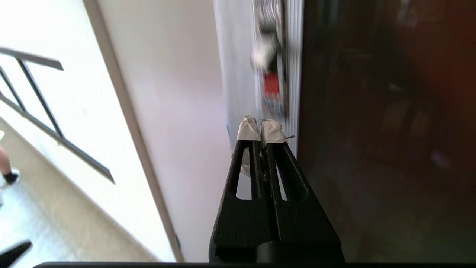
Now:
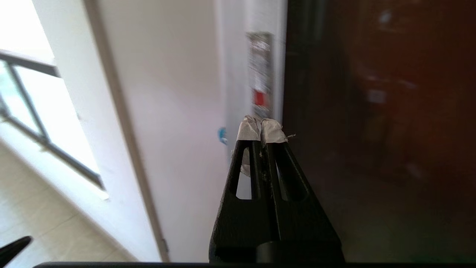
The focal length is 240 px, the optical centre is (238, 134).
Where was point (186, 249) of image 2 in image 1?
[198, 245]
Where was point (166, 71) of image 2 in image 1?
[168, 58]
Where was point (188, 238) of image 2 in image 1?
[200, 235]
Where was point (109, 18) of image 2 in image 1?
[106, 2]
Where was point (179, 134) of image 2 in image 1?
[186, 127]
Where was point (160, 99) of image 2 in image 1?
[164, 90]
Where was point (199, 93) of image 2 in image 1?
[205, 81]
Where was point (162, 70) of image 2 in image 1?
[165, 56]
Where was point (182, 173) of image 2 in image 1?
[191, 169]
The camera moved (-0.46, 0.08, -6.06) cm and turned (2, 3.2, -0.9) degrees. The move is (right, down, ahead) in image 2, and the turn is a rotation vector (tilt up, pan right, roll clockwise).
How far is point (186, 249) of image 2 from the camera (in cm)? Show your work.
Same point in image 1: (198, 245)
Lens distortion: small
With the camera's turn undone = (198, 245) rotated by (-2, -3.2, 0.9) degrees = (181, 256)
Shift in y = 256 - 249 = 7 px, too small to triangulate
Estimated depth ~ 100.0 cm
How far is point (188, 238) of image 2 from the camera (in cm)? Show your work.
Same point in image 1: (200, 235)
Lens distortion: small
With the camera's turn undone = (200, 235) rotated by (-2, -3.2, 0.9) degrees = (184, 245)
Shift in y = 245 - 238 = 7 px, too small to triangulate
Estimated depth ~ 94.8 cm
